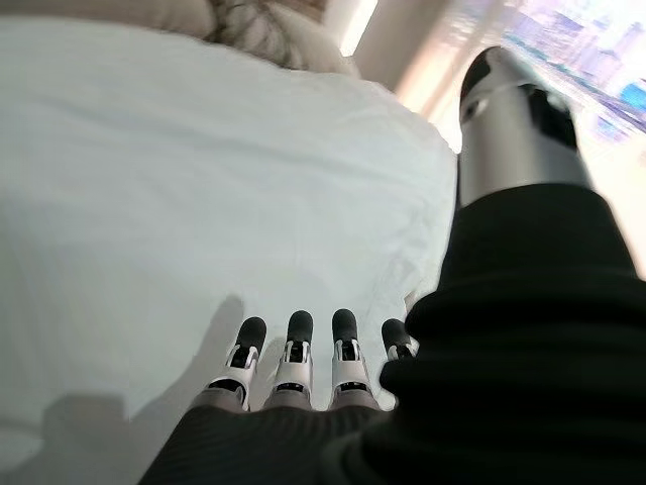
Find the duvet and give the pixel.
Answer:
(182, 192)

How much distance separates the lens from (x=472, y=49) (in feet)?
6.346

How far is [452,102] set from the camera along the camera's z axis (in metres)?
2.120
